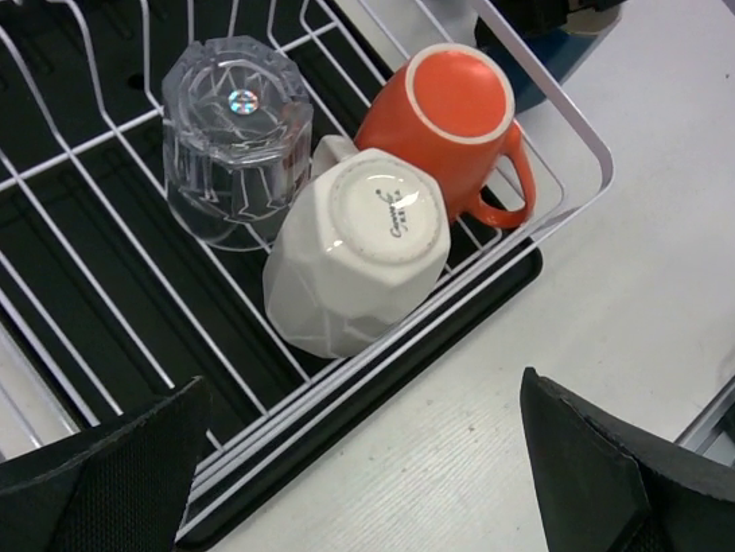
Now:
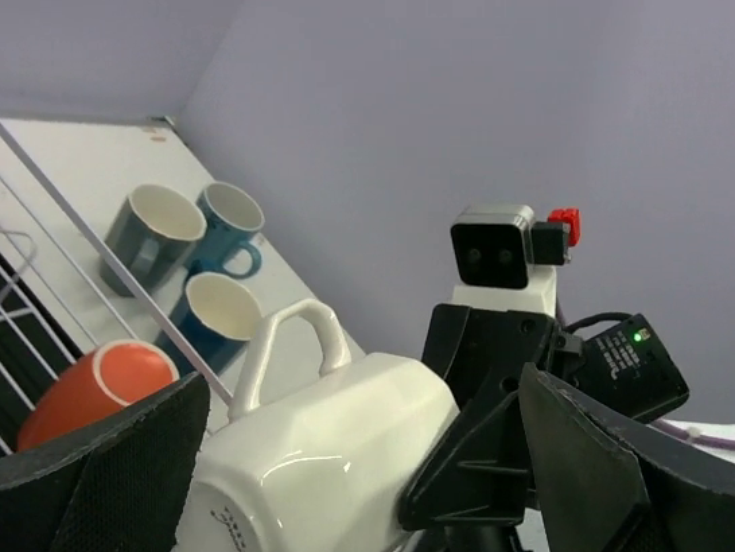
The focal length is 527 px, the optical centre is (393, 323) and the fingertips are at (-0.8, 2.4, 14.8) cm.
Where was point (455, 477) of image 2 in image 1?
out of view
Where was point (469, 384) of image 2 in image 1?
out of view
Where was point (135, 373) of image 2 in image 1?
[455, 90]
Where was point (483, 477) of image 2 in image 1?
out of view
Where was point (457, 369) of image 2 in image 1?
out of view
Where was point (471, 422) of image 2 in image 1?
out of view
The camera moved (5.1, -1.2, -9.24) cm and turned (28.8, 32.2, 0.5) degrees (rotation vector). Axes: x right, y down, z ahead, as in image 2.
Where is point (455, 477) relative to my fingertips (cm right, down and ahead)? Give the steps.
In image 1: out of view, so can't triangulate
Depth ≈ 21.5 cm
Right of the camera = (x - centre x) × depth / focal length = (455 - 393) × 21.5 / 527 = 2.5 cm
Down from the camera = (y - centre y) × depth / focal length = (477 - 323) × 21.5 / 527 = 6.3 cm
From the fingertips = (right, down, depth) - fingertips = (2.5, 6.3, 21.5) - (-0.8, 2.4, 14.8) = (3.3, 3.9, 6.7) cm
Between the fingers? no
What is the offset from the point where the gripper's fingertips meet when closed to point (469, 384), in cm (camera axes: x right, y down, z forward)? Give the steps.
In image 1: out of view, so can't triangulate
Depth ≈ 25.7 cm
Right of the camera = (x - centre x) × depth / focal length = (469 - 393) × 25.7 / 527 = 3.7 cm
Down from the camera = (y - centre y) × depth / focal length = (384 - 323) × 25.7 / 527 = 3.0 cm
From the fingertips = (right, down, depth) - fingertips = (3.7, 3.0, 25.7) - (-0.8, 2.4, 14.8) = (4.5, 0.6, 10.9) cm
Between the fingers? no
